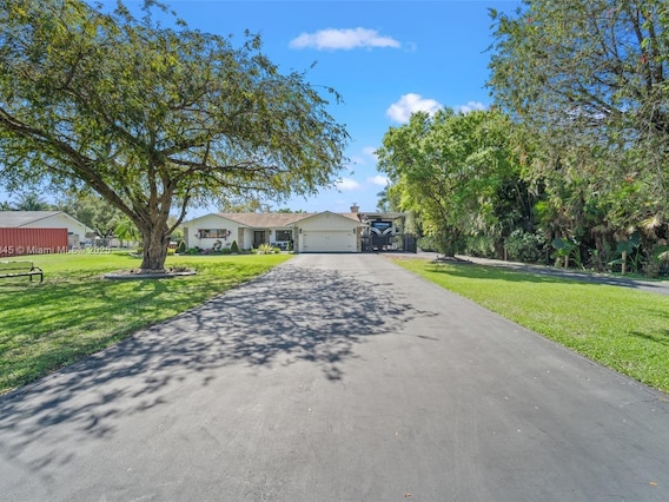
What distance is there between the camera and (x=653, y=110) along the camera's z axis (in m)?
5.18

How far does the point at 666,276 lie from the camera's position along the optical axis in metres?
14.5

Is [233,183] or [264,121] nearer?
[264,121]

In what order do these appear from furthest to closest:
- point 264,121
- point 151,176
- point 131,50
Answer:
point 151,176, point 264,121, point 131,50

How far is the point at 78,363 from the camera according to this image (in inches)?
182

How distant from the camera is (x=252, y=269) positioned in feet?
58.0

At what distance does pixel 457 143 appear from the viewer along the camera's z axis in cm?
1832

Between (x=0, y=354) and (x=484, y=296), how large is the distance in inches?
393

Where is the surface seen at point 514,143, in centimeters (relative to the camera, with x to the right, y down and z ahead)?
(464, -278, 909)

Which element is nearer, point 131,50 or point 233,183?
point 131,50

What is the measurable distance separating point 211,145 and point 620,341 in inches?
562

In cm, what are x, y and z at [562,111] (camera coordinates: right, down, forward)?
(446, -273, 688)

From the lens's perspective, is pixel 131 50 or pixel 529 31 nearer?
pixel 529 31

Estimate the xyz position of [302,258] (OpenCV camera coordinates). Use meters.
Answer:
(-2.43, 0.58, 26.52)

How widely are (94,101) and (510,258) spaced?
23.4 metres

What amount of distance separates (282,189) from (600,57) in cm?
1212

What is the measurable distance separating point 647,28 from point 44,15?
12.2 m

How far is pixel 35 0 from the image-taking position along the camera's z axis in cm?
851

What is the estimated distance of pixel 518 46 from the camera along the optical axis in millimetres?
7213

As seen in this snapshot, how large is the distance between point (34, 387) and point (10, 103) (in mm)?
10250

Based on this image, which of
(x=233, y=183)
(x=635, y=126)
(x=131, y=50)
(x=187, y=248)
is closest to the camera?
(x=635, y=126)

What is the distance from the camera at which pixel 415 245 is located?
36.9 meters

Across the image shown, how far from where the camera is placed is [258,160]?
14.2m
